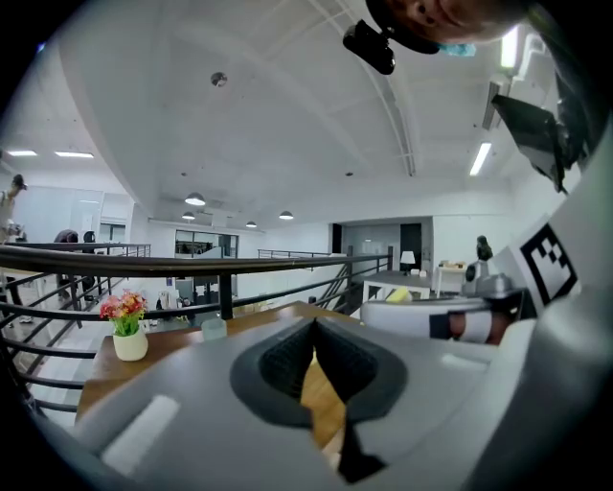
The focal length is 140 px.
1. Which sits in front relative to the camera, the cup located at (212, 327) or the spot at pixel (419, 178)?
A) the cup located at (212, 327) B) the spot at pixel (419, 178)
A
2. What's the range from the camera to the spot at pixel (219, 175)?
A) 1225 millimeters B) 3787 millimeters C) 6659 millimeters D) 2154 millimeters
B
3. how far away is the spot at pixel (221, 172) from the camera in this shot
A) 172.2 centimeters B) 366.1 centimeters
B
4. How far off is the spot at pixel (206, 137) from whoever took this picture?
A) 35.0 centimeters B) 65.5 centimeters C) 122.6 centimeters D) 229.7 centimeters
D
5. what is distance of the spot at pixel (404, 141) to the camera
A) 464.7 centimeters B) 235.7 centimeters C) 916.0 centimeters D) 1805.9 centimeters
B
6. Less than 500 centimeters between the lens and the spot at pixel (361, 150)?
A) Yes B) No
A
